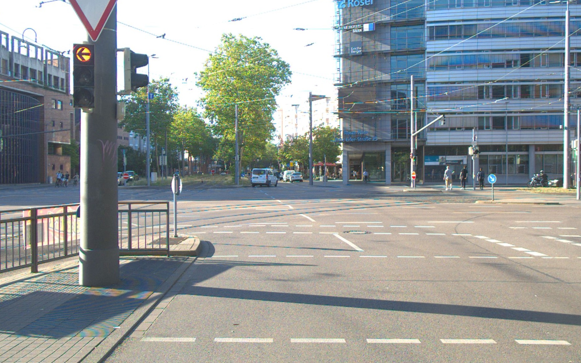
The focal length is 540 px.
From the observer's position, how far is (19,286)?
737cm

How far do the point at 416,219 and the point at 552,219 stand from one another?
458 cm

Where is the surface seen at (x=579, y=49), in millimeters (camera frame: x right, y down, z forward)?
(31623, -13815, 58680)

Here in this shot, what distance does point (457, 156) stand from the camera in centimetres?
6197

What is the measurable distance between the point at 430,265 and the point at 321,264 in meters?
1.82

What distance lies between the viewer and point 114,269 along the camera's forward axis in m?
7.42

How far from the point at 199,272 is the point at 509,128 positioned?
57289 millimetres

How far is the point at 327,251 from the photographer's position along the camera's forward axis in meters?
10.9

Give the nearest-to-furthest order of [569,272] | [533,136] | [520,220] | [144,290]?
1. [144,290]
2. [569,272]
3. [520,220]
4. [533,136]

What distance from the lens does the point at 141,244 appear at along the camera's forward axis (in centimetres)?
1071

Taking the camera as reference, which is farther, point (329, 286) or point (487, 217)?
point (487, 217)

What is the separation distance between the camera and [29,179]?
245 feet

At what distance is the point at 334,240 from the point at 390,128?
52051 mm

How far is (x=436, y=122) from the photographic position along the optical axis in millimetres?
60323

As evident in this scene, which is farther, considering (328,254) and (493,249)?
(493,249)

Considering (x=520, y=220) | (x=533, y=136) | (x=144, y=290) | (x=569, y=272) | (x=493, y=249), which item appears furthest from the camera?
(x=533, y=136)

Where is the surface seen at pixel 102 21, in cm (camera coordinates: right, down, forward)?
(-255, -206, 724)

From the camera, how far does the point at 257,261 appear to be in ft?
31.4

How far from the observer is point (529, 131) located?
2321 inches

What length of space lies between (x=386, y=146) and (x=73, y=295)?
191 ft

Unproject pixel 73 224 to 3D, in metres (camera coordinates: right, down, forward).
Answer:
(-3.76, 0.71, 9.32)

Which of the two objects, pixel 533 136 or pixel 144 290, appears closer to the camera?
pixel 144 290

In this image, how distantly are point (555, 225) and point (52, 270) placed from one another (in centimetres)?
1399
